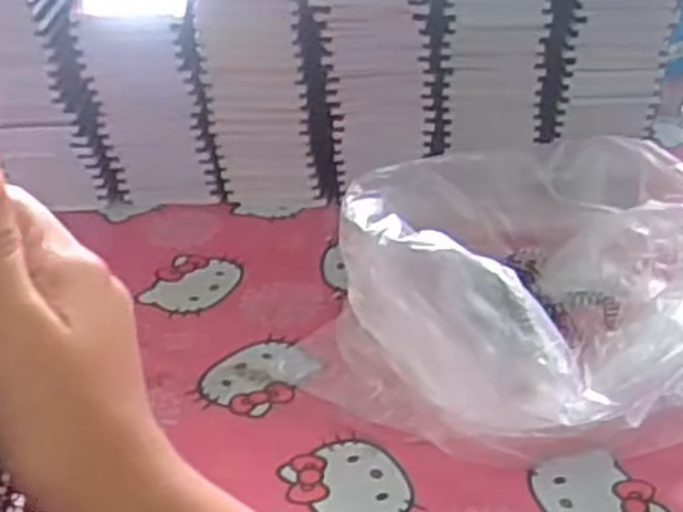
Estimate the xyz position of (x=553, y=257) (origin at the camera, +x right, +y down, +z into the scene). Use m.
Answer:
(0.174, 0.001, 0.724)

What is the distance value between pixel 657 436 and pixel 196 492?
1.265 feet

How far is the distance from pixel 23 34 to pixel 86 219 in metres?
0.171

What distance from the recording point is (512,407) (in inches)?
22.58

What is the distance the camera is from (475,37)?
78.0 cm

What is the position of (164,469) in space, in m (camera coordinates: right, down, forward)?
(-0.054, 0.066, 0.279)

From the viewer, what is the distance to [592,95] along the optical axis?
79.6cm

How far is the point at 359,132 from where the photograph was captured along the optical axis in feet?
2.709

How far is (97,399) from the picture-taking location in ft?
0.909

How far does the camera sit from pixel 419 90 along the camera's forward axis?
0.800m

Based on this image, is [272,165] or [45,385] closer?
[45,385]

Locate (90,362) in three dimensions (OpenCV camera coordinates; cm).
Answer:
(-7.5, 3.3, 27.9)

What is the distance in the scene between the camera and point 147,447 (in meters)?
0.280

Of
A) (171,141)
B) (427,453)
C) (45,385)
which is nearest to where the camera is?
(45,385)

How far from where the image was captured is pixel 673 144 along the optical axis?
999 millimetres

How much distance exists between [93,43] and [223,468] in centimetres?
40.0

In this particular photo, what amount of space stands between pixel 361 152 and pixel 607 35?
23.8 cm

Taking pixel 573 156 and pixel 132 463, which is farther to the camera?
pixel 573 156

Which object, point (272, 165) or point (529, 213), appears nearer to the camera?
point (529, 213)

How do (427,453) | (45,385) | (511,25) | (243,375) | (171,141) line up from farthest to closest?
(171,141) → (511,25) → (243,375) → (427,453) → (45,385)

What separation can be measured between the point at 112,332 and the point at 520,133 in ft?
1.966

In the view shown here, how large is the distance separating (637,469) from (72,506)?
0.407 m

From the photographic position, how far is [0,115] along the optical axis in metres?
0.838
